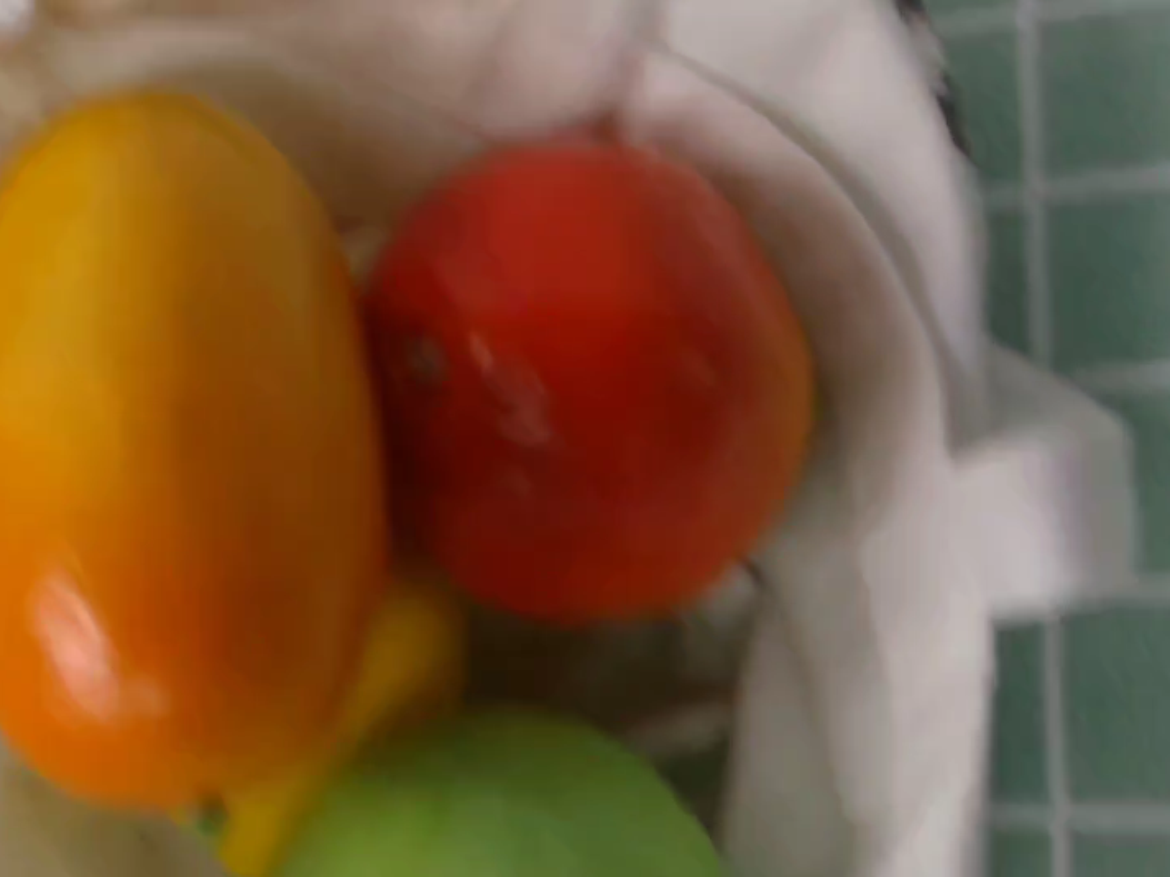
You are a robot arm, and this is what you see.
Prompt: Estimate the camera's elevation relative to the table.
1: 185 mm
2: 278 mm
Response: 2

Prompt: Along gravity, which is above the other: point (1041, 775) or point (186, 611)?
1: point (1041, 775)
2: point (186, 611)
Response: 2

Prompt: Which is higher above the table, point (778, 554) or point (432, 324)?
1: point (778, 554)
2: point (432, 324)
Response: 2

